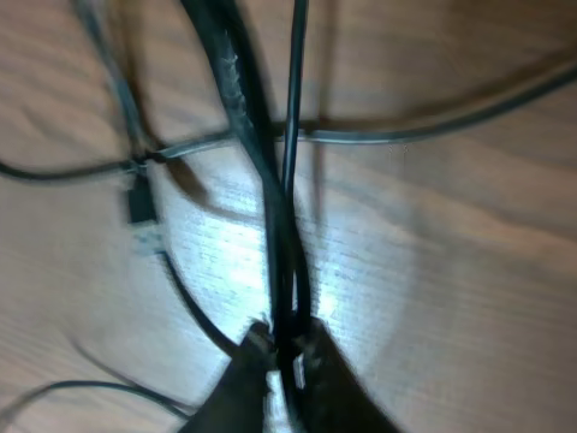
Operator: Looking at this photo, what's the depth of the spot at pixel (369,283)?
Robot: Approx. 18.5 cm.
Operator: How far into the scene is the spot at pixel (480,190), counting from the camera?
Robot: Approx. 15.9 cm.
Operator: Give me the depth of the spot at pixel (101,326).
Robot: Approx. 23.5 cm.
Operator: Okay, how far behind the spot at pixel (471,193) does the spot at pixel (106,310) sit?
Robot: Approx. 7.0 cm.
